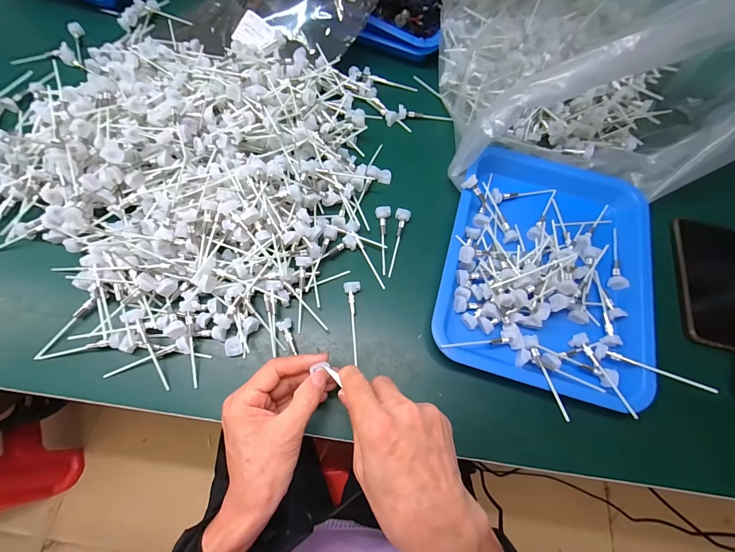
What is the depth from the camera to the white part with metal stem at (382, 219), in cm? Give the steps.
Edges: (383, 205), (383, 276)
Actual size across the view ≈ 8.5 cm
Size in the image = 276 - 205 = 71 px
Focal length ≈ 320 px
Distance from the camera = focal length * actual size / size in the image = 320 * 8.5 / 71 = 38.3 cm
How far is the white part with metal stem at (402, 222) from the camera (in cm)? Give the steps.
Edges: (404, 208), (390, 277)
Actual size across the view ≈ 8.5 cm
Size in the image = sqrt((404 - 390)^2 + (277 - 208)^2) = 70 px
Distance from the camera = focal length * actual size / size in the image = 320 * 8.5 / 70 = 38.9 cm
